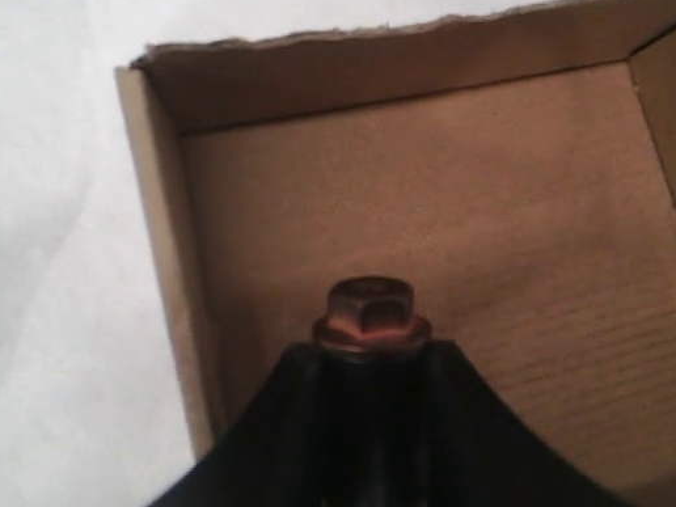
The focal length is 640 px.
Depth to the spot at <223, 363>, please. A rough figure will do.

0.17 m.

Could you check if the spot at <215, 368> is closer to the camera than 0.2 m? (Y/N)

Y.

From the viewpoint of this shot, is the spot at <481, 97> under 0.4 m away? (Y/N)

Y.

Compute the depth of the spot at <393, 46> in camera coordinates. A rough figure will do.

0.14 m.

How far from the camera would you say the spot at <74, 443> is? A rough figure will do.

0.16 m.

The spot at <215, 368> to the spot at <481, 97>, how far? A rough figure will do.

0.11 m.

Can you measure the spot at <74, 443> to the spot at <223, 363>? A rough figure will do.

0.04 m.

